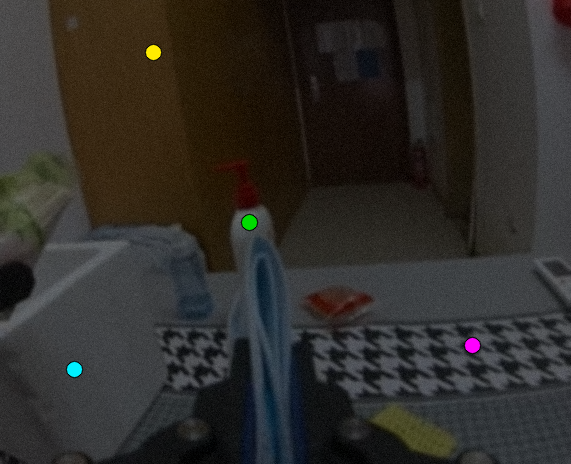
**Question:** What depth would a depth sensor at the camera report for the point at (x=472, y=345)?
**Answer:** 38.1 cm

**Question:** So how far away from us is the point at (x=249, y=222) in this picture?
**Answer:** 43.5 cm

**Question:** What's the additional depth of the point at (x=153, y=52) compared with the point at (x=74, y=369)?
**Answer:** 111.3 cm

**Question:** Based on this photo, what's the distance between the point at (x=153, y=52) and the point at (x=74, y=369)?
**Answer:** 141.5 cm

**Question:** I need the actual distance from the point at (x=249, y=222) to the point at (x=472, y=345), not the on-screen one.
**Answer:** 27.7 cm

